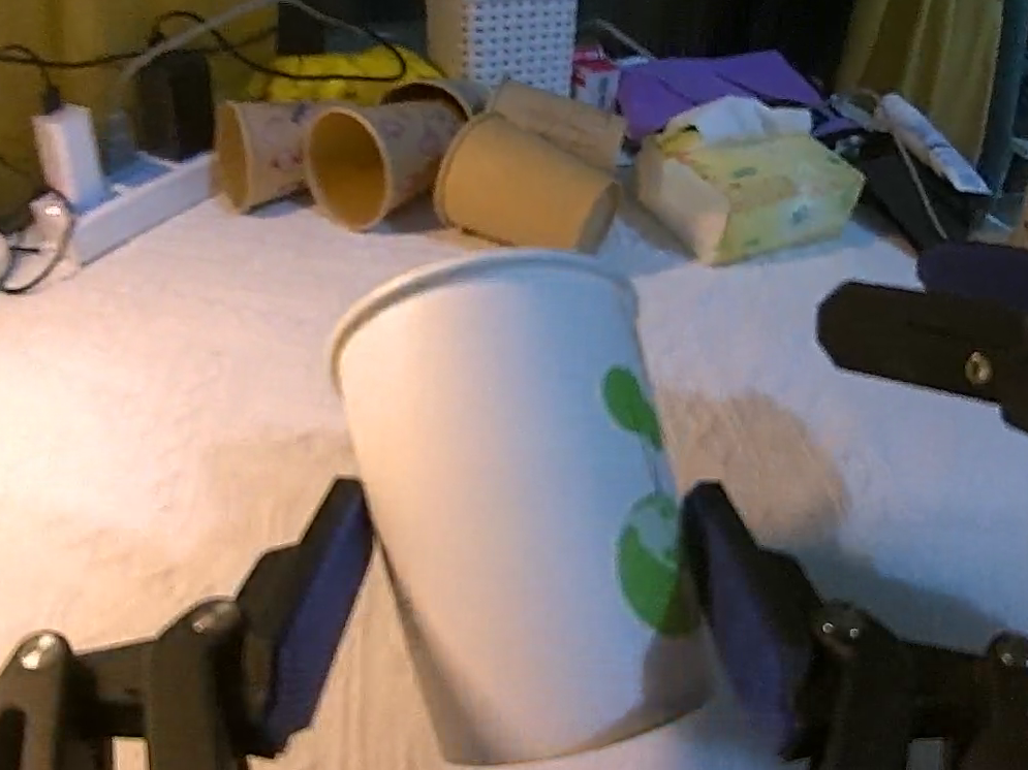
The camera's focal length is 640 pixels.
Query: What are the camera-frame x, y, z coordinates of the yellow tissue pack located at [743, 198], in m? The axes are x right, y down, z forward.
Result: (0.118, -0.075, 0.320)
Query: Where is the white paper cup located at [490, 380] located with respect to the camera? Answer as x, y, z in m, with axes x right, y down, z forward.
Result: (-0.005, 0.007, 0.101)
